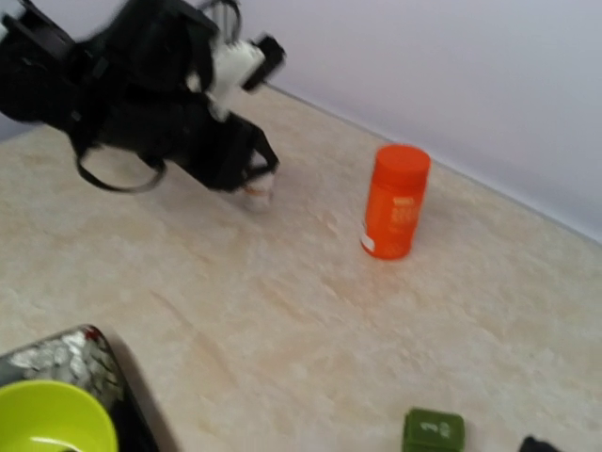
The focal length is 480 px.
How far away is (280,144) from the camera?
65.4 centimetres

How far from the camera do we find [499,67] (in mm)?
552

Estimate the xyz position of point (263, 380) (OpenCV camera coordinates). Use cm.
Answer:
(-2.5, 11.9, 36.0)

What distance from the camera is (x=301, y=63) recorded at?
793mm

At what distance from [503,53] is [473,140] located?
0.127 m

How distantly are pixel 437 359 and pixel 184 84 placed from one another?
298 mm

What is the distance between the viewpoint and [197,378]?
1.173ft

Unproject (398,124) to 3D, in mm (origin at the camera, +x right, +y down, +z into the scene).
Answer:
(153, -152, 703)

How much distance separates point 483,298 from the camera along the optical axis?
0.439 metres

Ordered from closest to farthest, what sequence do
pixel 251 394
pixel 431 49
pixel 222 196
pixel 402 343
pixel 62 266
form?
pixel 251 394, pixel 402 343, pixel 62 266, pixel 222 196, pixel 431 49

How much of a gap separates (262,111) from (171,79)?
1.349 feet

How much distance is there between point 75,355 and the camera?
0.342m

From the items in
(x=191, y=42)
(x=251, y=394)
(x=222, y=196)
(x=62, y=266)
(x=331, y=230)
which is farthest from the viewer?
(x=222, y=196)

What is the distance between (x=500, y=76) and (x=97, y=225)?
50.9cm

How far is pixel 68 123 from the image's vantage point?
1.041 ft

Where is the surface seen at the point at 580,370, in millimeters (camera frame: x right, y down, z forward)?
(248, 125, 372)

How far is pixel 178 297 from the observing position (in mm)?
424

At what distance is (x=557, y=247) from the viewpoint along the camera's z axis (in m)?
0.505

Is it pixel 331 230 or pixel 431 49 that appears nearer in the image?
pixel 331 230

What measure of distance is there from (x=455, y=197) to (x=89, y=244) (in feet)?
1.395

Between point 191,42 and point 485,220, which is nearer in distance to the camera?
point 191,42

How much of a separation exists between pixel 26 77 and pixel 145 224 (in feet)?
0.778

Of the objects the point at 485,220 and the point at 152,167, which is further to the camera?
the point at 485,220
